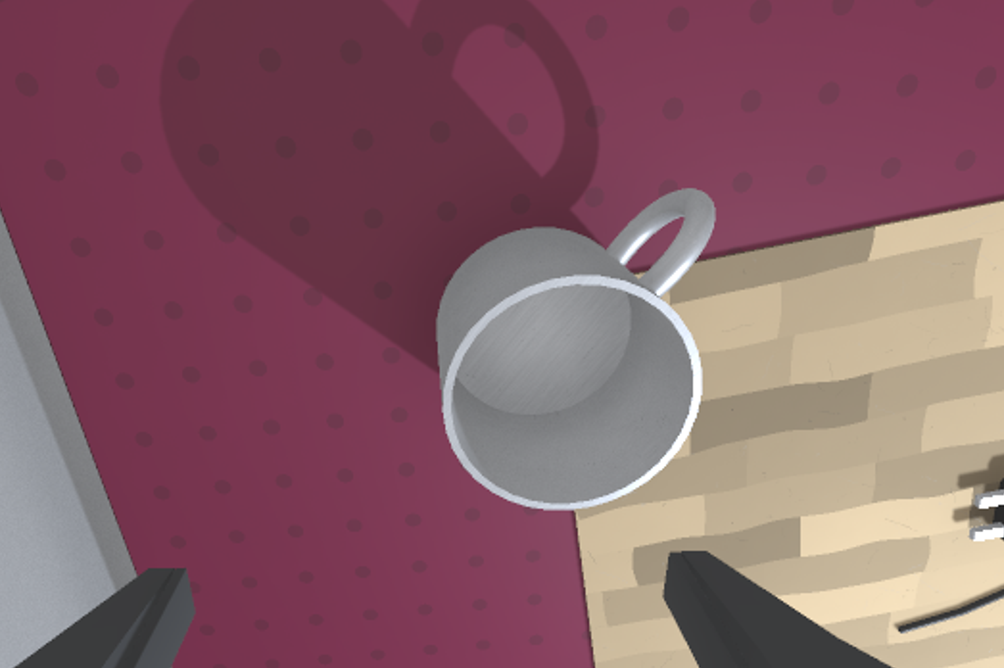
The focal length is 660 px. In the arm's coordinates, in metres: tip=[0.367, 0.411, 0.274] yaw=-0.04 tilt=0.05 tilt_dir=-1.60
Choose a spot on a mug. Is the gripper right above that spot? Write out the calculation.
Mug: at (571, 359)
Spot straight below the gripper: (422, 292)
Offset right in the picture: about 0.067 m
Offset up in the picture: about -0.032 m
Picture right, in the arm's axes = (cos(yaw), sin(yaw)) = (cos(-0.04), sin(-0.04)) = (0.999, -0.040)
Picture up, in the arm's axes = (-sin(yaw), cos(yaw)) = (0.040, 0.999)
Move = offset right * picture right + offset up * picture up = 0.067 * (0.999, -0.040) + (-0.032) * (0.040, 0.999) = (0.066, -0.035) m
Target = tip + move = (0.367, 0.411) + (0.066, -0.035) = (0.433, 0.376) m
Distance to move = sqrt(0.066^2 + (-0.035)^2) = 0.075 m
Lined up (within 0.02 m)? 0.075 >= 0.02, so no
